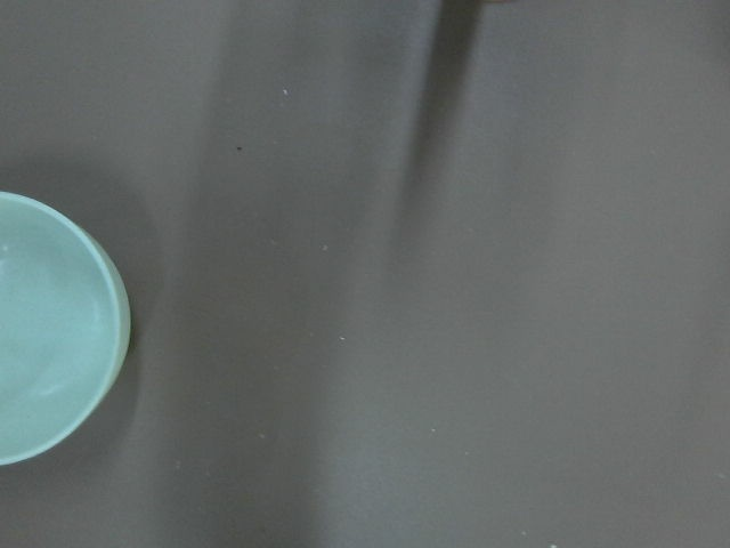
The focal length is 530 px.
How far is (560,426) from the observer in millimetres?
314

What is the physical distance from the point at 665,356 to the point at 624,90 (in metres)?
0.16

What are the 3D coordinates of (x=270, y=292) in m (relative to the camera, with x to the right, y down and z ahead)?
(-0.057, 0.012, 0.313)

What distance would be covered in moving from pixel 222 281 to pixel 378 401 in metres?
0.12

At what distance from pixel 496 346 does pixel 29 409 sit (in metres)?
0.27

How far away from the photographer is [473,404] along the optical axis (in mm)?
313

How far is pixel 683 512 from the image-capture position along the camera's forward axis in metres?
0.31

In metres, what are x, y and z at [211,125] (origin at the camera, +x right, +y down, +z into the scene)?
(-0.092, -0.087, 0.313)

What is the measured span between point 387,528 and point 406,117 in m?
0.24

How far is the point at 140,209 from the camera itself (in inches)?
12.29

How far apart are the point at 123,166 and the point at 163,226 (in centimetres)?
4.3

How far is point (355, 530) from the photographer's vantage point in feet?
1.02

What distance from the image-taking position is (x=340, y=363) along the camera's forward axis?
0.31m

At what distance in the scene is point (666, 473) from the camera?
0.31 meters

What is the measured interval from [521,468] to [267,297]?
182 millimetres

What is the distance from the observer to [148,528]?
0.31 meters

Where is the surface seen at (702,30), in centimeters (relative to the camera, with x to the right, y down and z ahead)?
(20.3, -14.6, 31.7)

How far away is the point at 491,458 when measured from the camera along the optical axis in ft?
1.03
